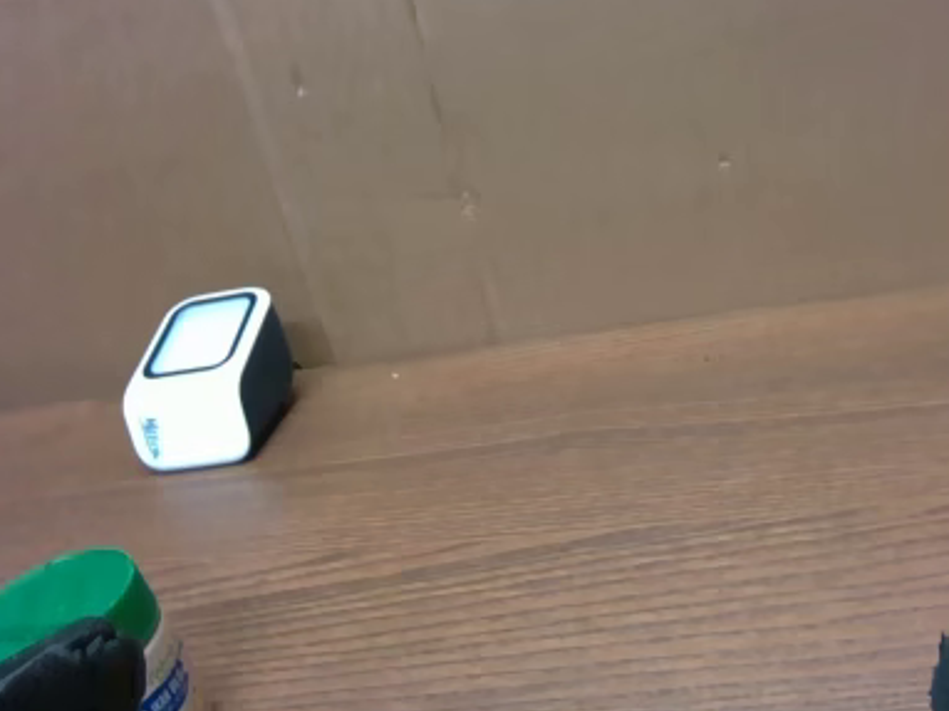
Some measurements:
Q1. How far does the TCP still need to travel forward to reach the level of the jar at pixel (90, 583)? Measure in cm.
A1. 17.5 centimetres

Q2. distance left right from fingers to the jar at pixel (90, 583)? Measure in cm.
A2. 18.2 centimetres left

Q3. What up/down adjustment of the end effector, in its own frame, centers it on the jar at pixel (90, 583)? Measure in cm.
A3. 13.4 centimetres down

